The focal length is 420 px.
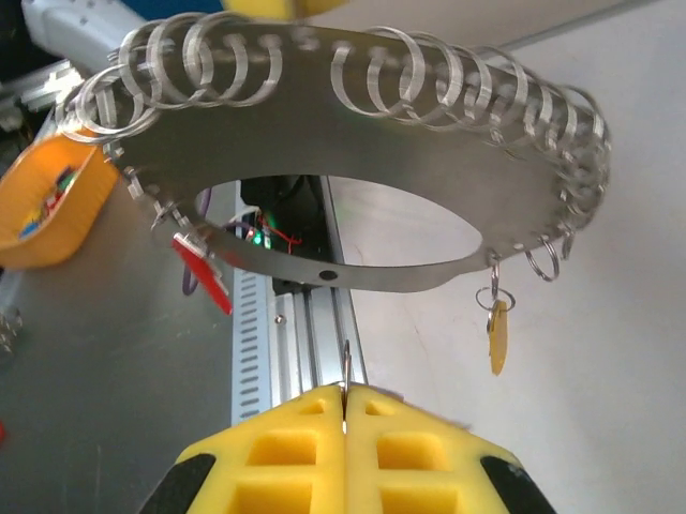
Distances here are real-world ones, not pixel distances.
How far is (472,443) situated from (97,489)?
43.1cm

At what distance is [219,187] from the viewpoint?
0.60 meters

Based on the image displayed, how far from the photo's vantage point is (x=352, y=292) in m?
0.43

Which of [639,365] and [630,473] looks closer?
[630,473]

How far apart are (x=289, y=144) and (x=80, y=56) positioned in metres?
0.34

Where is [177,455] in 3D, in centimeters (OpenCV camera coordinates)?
(-14.6, 17.8, 37.4)

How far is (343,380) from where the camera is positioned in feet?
1.22

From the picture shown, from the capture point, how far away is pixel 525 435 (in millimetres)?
312

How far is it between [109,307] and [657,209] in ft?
1.97

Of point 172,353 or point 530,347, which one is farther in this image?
point 172,353

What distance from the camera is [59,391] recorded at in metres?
0.45

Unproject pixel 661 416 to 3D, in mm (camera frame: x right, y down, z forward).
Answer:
(228, 113, 296)

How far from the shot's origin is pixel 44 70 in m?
1.02

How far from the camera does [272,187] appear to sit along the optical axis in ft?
1.31

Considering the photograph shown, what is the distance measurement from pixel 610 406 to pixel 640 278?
0.392 feet

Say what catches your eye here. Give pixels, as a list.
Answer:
- keyring (495, 299)
- yellow-headed key (497, 334)
- orange bin (49, 208)
- red tag (205, 273)

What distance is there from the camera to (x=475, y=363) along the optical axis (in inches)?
13.91

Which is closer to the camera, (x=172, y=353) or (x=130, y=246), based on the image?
(x=172, y=353)
